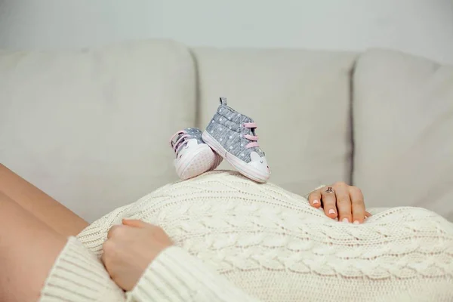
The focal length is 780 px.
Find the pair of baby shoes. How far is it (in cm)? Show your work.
Position in the image: (220, 146)
Edge pixels: (171, 146), (259, 146)
Span in the image = 259 - 171 = 88 px
Physical span ≈ 12.5 cm
Depth = focal length × physical span / span in the image = 780 × 12.5 / 88 = 110.8 cm
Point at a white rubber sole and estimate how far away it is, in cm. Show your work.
Position in the image: (235, 160)
Edge pixels: (201, 135), (264, 182)
Span in the image = √((264 - 201)² + (182 - 135)²) = 79 px
Physical span ≈ 11.0 cm
Depth = focal length × physical span / span in the image = 780 × 11.0 / 79 = 108.6 cm
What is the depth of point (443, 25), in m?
1.53
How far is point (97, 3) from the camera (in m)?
1.55
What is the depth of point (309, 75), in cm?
137.4
